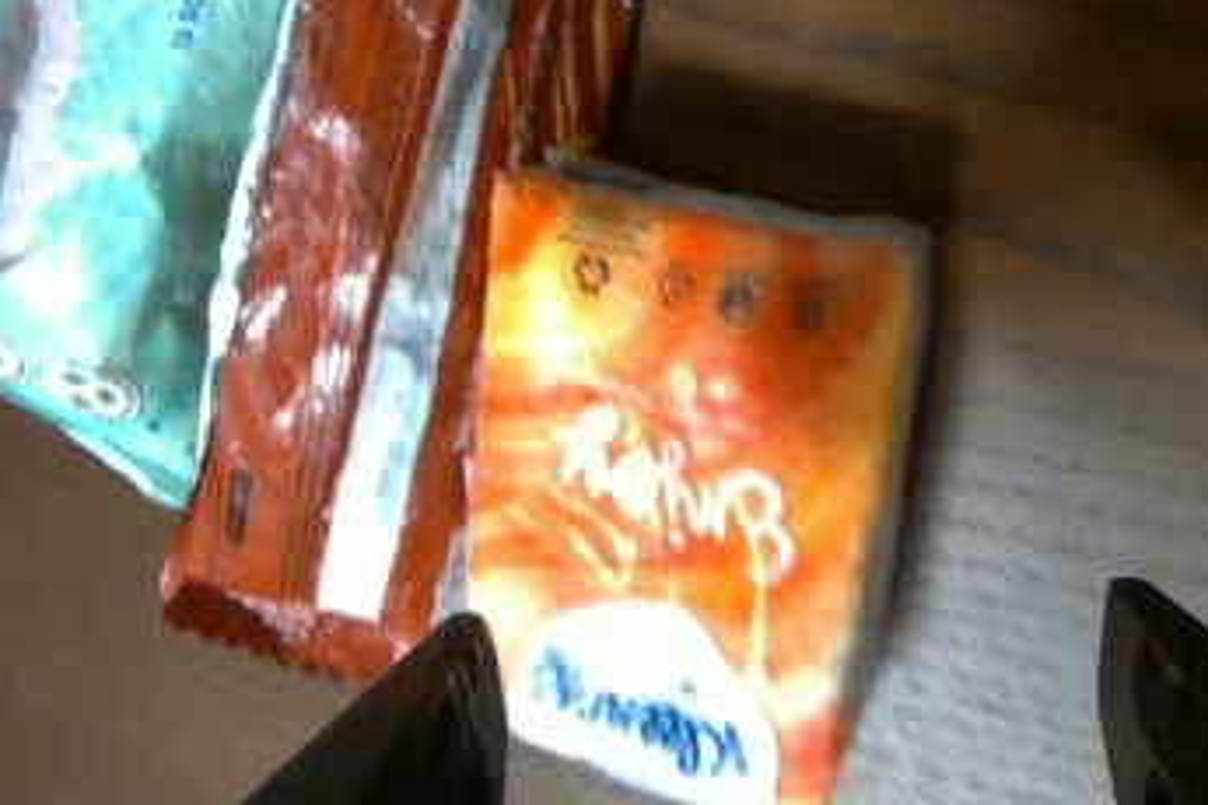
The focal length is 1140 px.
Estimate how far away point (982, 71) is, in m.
0.144
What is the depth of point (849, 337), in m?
0.122
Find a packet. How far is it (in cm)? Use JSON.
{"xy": [22, 211], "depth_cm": 14.4}
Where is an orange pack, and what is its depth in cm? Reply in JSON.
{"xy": [705, 320], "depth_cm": 12.5}
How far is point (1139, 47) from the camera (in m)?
0.137
